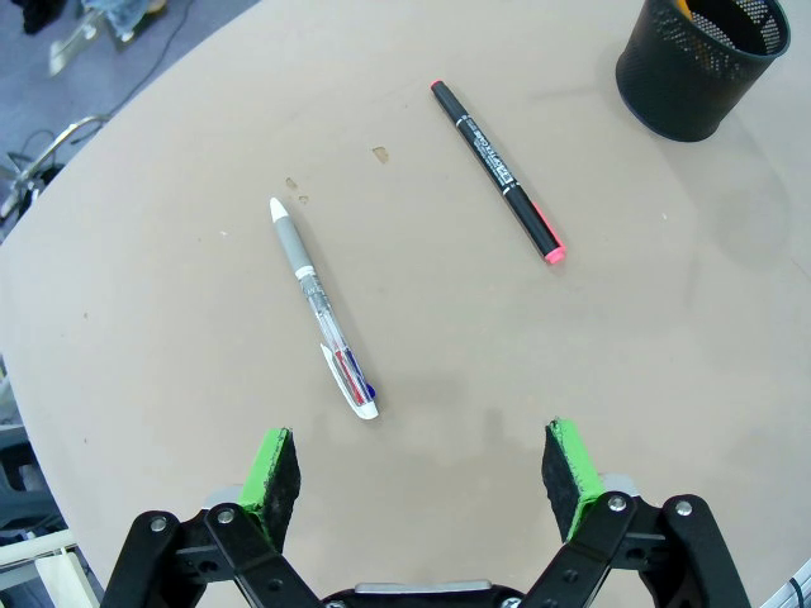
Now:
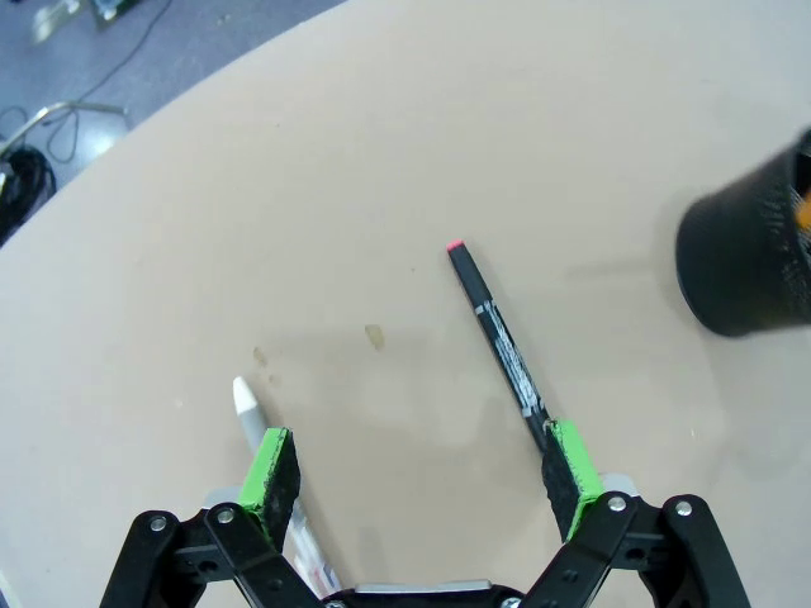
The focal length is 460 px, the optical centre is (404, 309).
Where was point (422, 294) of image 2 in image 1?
[416, 122]
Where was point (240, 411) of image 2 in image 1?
[275, 218]
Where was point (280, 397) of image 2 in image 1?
[307, 210]
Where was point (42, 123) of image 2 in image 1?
[70, 141]
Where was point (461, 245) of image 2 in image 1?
[440, 81]
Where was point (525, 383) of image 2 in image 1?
[501, 167]
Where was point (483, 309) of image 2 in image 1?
[461, 120]
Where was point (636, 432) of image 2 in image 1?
[610, 214]
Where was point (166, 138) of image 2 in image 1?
[213, 55]
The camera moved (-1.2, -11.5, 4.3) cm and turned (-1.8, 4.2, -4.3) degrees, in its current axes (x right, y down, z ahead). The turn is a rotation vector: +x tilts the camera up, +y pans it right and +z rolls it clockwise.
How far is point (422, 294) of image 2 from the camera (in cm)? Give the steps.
Same point in image 1: (416, 122)
Lens distortion: too large to triangulate
Depth ≈ 21.7 cm
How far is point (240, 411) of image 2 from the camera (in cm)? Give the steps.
Same point in image 1: (275, 218)
Lens distortion: too large to triangulate
Depth ≈ 20.9 cm
